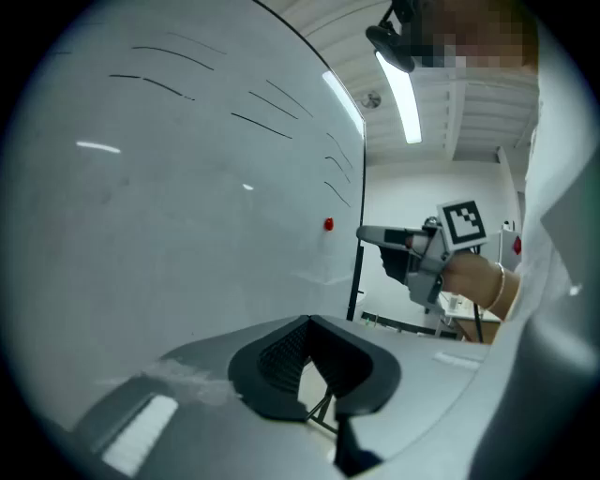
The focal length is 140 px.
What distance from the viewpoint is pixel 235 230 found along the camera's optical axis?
0.135 m

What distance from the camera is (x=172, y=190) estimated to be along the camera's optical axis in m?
0.088

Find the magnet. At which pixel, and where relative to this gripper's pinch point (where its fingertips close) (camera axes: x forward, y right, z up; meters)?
(328, 225), offset (0.161, 0.045, 0.084)

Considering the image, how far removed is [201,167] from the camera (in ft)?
0.336

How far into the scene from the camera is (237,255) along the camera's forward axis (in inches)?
5.46

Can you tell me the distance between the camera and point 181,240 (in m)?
0.097

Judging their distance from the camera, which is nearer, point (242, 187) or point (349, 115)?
point (242, 187)

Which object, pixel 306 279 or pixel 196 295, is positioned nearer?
pixel 196 295

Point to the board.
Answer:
(170, 187)

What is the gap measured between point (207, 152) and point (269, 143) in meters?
0.080

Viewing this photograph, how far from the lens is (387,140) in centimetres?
142.5

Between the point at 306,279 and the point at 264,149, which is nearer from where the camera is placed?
the point at 264,149

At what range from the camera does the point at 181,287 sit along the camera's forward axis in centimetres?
9.7

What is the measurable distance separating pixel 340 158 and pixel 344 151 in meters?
0.043

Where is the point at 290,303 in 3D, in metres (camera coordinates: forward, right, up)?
(0.203, -0.017, -0.094)

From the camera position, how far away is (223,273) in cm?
12.7

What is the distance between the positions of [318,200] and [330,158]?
10.9cm

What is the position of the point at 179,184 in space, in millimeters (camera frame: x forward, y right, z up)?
(91, -101, 47)

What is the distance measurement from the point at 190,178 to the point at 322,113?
0.298 meters
